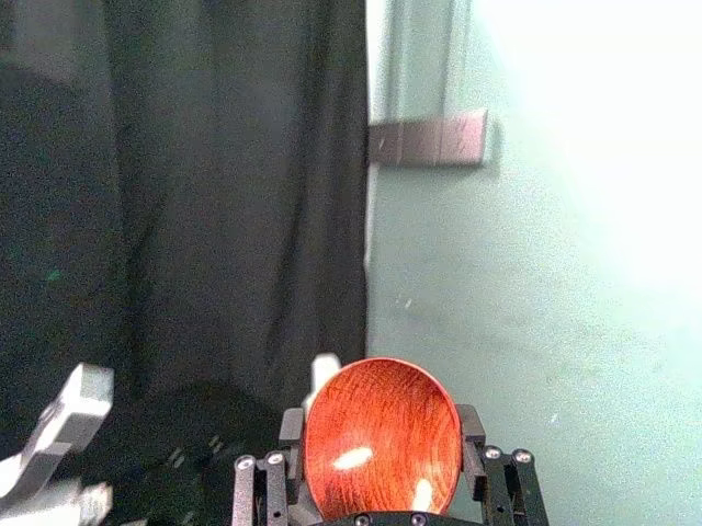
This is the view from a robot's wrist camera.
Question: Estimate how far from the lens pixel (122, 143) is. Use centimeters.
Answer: 70.3 centimetres.

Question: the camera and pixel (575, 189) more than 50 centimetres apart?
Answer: Yes.

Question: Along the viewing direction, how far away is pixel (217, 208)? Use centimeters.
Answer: 81.7 centimetres.

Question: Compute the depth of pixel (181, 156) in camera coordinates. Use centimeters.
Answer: 76.3 centimetres.

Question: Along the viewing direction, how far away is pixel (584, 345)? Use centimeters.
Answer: 70.5 centimetres.

